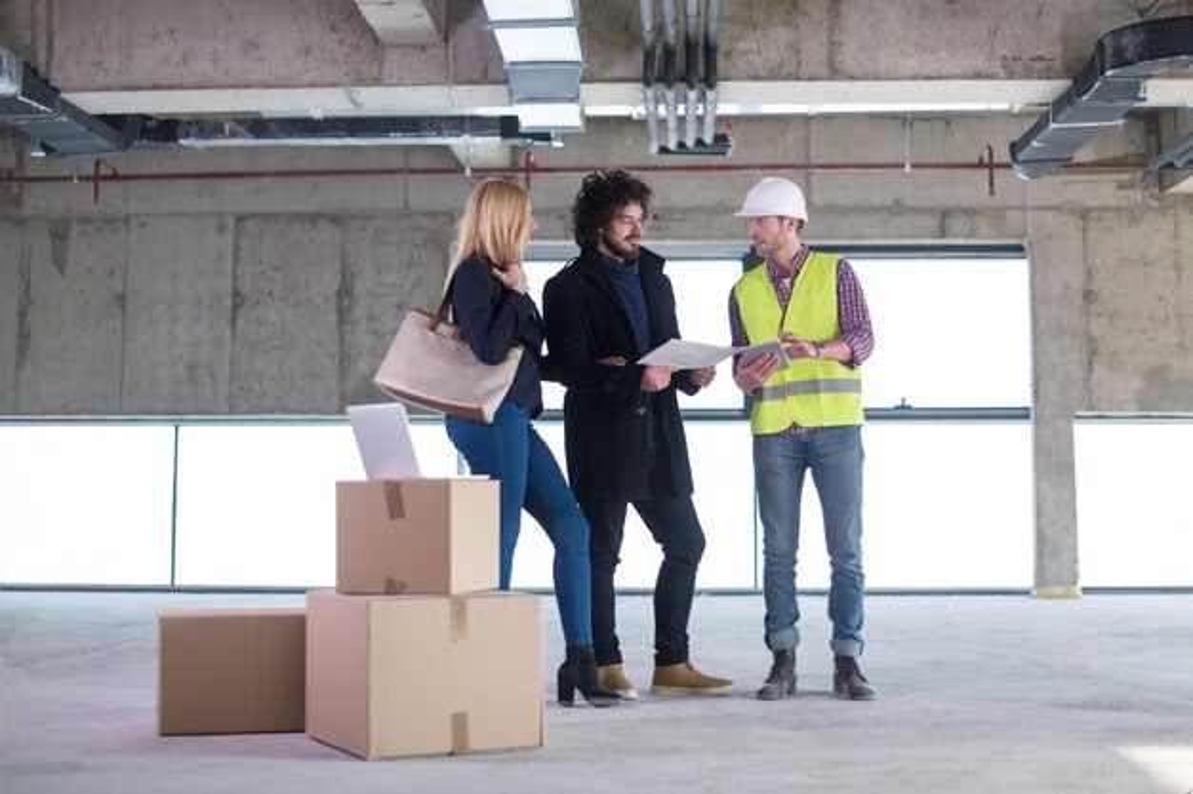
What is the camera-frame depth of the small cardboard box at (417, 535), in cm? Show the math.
Edges: (335, 535), (499, 535)
Physical size parallel to the image plane ≈ 36.4 cm
Size in pixels = 499 − 335 = 164 px
Focal length ≈ 1490 px
Depth = focal length × physical size ÷ size in pixels = 1490 × 36.4 ÷ 164 = 330.7 cm
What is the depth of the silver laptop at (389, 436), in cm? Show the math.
Edges: (374, 404), (394, 480)
Physical size parallel to the image plane ≈ 17.8 cm
Size in pixels = √((394 − 374)² + (480 − 404)²) = 79 px
Depth = focal length × physical size ÷ size in pixels = 1490 × 17.8 ÷ 79 = 335.7 cm
